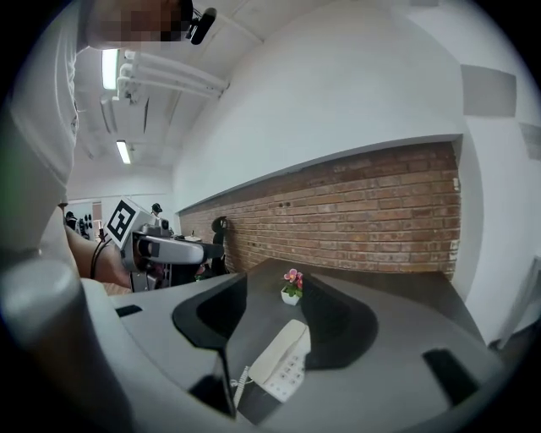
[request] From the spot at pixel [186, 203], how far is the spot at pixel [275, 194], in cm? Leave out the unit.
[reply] 227.2
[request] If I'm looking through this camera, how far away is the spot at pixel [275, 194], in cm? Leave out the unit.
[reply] 100.1
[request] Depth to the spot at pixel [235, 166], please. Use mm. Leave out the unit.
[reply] 1097
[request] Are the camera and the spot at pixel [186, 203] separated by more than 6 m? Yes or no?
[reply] no
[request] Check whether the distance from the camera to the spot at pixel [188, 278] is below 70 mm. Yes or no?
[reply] no
